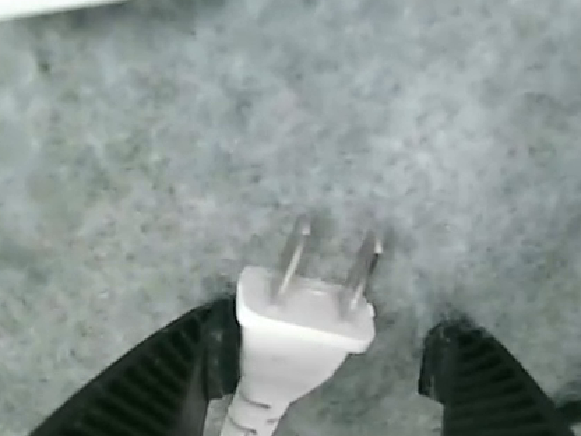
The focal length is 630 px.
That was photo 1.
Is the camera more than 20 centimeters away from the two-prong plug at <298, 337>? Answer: no
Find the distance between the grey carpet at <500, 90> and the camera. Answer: approximately 9.9 centimeters
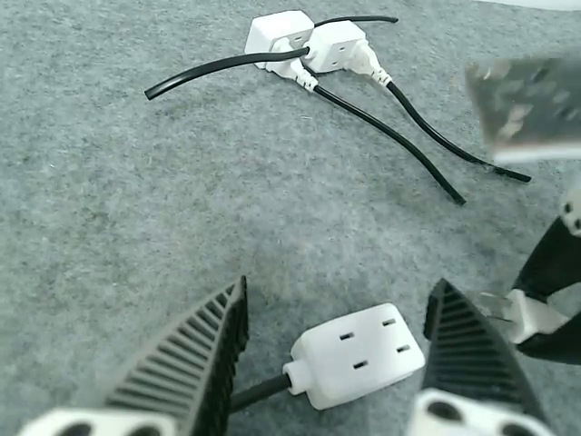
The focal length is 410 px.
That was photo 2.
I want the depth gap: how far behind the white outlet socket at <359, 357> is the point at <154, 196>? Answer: approximately 4.5 centimeters
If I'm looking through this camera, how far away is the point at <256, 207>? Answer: approximately 22.1 centimeters
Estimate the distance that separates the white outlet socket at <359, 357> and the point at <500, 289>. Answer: approximately 11.3 centimeters
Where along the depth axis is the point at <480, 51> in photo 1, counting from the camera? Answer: approximately 9.6 centimeters
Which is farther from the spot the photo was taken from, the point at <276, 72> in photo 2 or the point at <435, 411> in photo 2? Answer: the point at <276, 72> in photo 2
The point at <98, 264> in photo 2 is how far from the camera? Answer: approximately 17.9 centimeters
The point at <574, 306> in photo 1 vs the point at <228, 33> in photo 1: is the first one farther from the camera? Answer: yes
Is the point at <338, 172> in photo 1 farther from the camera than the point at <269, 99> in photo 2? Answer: no
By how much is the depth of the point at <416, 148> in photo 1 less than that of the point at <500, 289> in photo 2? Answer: 12.7 centimeters
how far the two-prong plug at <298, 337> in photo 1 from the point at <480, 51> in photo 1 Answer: approximately 5.4 centimeters
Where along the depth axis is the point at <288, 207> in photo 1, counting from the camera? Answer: approximately 10.8 centimeters
